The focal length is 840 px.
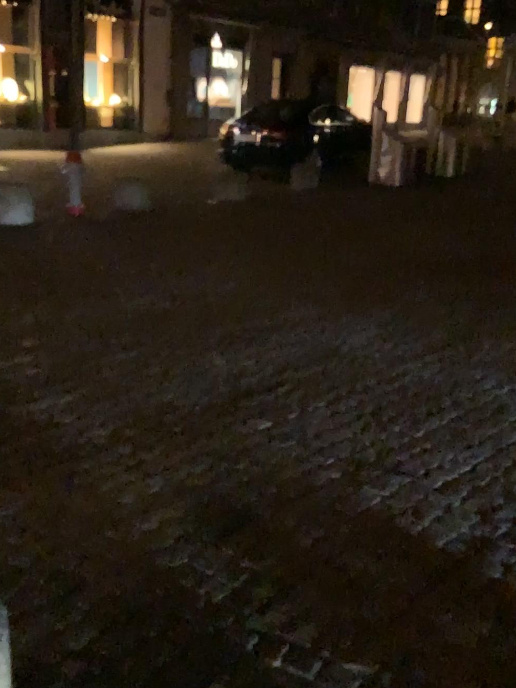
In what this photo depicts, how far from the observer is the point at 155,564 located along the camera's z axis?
8.21 feet

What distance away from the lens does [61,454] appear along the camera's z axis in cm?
322

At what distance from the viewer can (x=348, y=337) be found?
4916 mm

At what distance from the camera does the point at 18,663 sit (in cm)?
203

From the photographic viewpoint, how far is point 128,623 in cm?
220

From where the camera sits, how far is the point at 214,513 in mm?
2839

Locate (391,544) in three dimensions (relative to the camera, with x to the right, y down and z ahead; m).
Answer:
(0.43, 0.64, 2.68)

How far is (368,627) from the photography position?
7.38 ft

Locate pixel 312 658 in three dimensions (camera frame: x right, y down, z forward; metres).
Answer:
(0.14, 0.80, 2.11)

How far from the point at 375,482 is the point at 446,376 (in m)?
1.36

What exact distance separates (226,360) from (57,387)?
0.92m

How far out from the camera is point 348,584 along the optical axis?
245 centimetres

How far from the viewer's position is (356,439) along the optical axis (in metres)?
3.49

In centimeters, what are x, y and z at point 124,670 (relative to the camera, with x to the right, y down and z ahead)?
(-32, 79, 203)
